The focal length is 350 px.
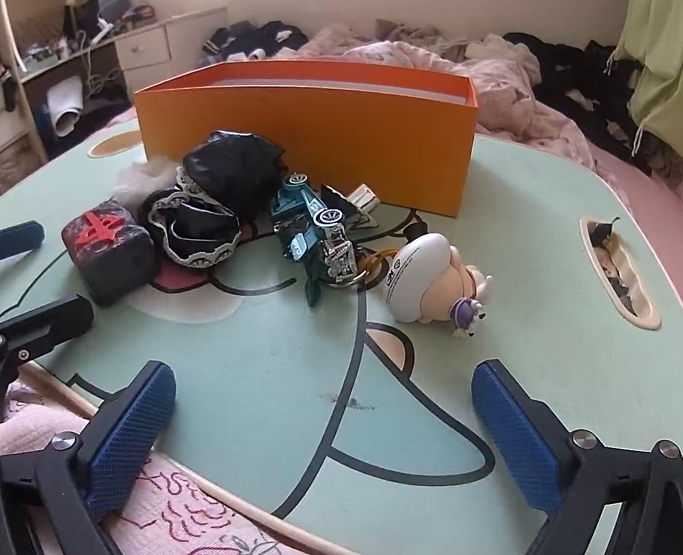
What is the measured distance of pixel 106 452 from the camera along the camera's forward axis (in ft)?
0.21

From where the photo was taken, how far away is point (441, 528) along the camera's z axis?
3.33 inches

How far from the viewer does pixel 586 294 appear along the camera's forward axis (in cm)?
15.2

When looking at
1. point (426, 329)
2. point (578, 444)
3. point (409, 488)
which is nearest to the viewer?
point (578, 444)

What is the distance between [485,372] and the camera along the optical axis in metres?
0.11

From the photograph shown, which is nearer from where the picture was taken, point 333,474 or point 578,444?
point 578,444

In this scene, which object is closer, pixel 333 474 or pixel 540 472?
pixel 540 472

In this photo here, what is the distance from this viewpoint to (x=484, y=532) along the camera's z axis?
85 millimetres

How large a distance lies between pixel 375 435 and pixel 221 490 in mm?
54

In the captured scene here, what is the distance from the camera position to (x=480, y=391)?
4.43 inches

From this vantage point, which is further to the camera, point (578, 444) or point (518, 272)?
point (518, 272)

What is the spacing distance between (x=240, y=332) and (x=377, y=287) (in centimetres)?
6.2

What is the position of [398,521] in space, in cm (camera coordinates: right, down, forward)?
(1.8, 7.4, 8.7)

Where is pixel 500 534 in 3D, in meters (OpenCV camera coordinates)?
(0.053, 0.084, 0.084)

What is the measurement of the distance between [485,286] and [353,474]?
83 millimetres

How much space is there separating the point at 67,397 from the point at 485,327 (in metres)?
0.18

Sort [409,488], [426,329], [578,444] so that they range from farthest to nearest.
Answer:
[426,329], [409,488], [578,444]

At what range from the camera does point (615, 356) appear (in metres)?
0.12

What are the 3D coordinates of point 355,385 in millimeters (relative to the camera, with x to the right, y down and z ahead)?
(5, 39, 124)

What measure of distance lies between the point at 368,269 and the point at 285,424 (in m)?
0.08

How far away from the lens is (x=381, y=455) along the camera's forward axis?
105 millimetres

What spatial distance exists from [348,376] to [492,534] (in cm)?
7.9

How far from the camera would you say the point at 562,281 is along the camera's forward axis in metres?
0.16
